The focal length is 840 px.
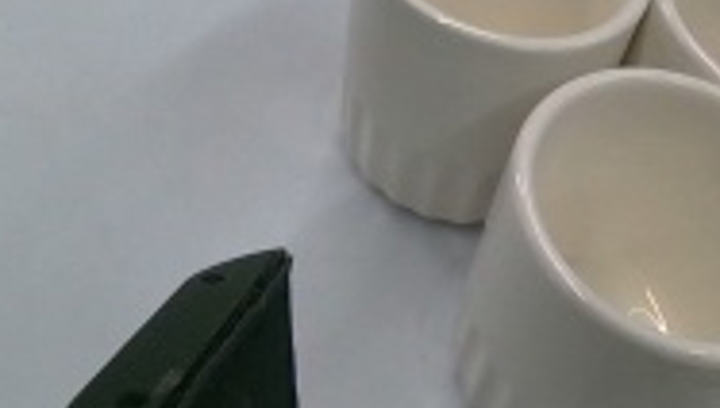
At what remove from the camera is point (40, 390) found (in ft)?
0.606

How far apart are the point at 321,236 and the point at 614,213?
72mm

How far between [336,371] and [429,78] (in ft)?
0.226

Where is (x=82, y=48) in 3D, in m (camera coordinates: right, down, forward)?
(-0.073, -0.041, 0.241)

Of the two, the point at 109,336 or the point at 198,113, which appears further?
the point at 198,113

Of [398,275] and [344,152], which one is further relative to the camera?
[344,152]

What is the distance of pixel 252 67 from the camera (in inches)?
9.56

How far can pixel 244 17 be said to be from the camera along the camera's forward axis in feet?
0.833

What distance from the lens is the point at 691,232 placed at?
178 mm

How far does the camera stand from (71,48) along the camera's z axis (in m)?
0.241

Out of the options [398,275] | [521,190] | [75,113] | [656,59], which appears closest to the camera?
[521,190]

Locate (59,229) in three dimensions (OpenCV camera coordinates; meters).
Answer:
(-0.069, 0.006, 0.208)

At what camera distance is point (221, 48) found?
0.246 meters

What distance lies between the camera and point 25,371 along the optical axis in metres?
0.187

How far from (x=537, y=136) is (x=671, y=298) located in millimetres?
72

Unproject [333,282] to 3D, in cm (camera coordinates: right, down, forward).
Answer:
(-0.6, 1.9, 20.5)

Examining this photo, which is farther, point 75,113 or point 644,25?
point 75,113

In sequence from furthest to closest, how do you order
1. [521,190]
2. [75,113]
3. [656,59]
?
[75,113] > [656,59] > [521,190]

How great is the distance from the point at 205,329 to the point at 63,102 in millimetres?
163

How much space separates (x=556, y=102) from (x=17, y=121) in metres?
0.141

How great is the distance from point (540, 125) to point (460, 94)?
0.098ft

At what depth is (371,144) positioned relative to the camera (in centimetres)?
20.6

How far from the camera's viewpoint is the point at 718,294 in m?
0.176
